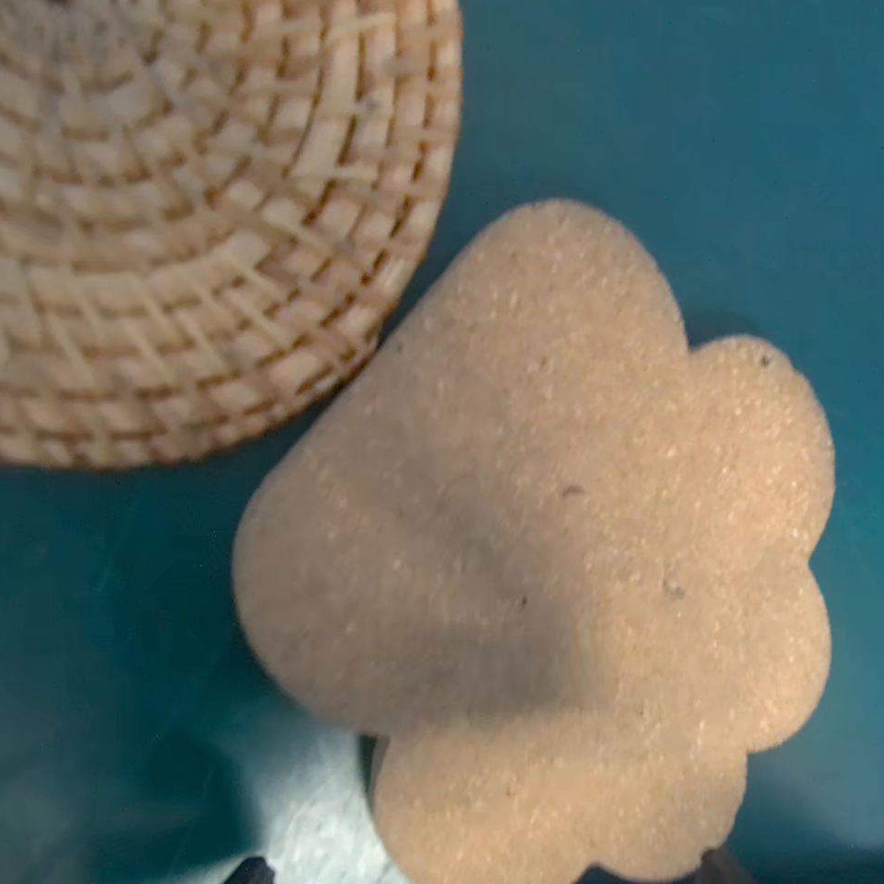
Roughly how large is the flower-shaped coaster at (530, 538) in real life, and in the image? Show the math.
True size ≈ 10.7 cm
Edge pixels: (370, 801), (769, 344)
Apparent size = √((769 - 370)² + (801 - 344)²) = 607 px
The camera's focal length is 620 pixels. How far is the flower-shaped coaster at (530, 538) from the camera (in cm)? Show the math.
Distance = focal length · true size / apparent size = 620 · 10.7 / 607 = 10.9 cm
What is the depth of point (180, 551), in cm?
8.9
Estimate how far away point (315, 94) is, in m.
0.084
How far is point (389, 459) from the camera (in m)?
0.095
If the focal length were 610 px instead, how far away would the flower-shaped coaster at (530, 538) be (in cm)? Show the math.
Distance = focal length · true size / apparent size = 610 · 10.7 / 607 = 10.8 cm
